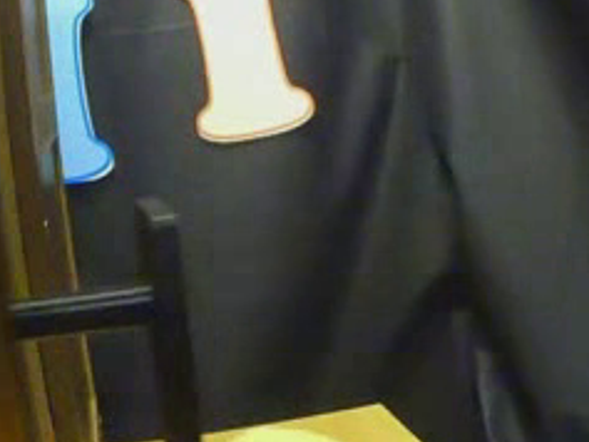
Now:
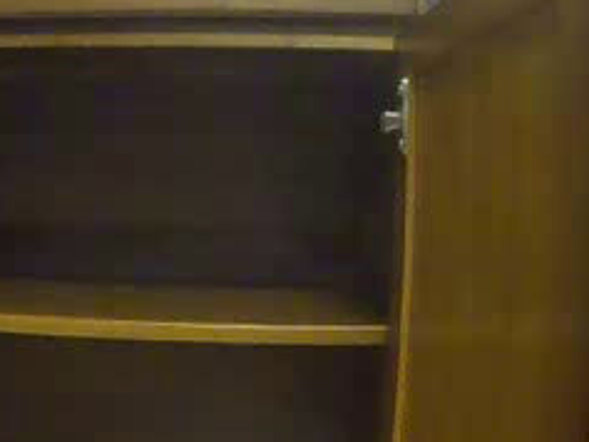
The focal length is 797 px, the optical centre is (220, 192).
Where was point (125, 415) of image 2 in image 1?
out of view
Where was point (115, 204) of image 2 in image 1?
out of view
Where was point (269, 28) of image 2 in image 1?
out of view
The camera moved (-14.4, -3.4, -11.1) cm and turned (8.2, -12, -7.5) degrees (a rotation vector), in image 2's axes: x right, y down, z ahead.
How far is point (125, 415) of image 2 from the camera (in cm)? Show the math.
In image 1: out of view, so can't triangulate
Estimated depth ~ 88.5 cm
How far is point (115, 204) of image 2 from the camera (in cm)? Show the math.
In image 1: out of view, so can't triangulate
Estimated depth ~ 83.9 cm
